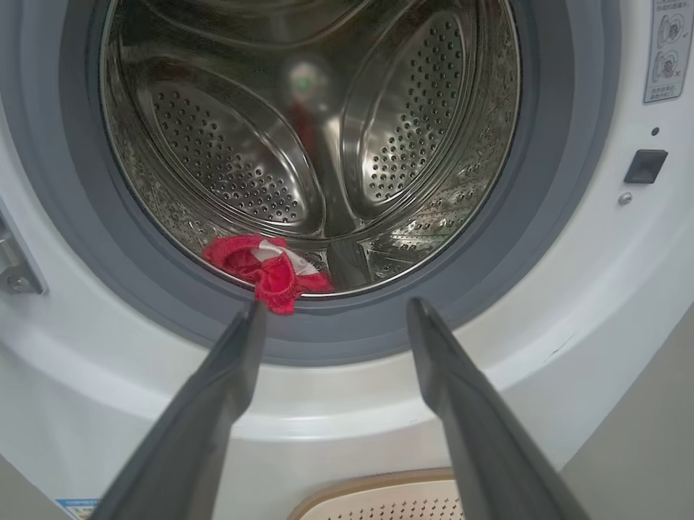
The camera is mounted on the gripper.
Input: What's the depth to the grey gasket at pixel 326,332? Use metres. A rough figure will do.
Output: 0.30
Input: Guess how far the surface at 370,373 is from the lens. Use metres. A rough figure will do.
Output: 0.31
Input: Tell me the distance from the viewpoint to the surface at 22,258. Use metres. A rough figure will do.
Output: 0.20
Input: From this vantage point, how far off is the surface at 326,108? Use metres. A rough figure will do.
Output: 0.52
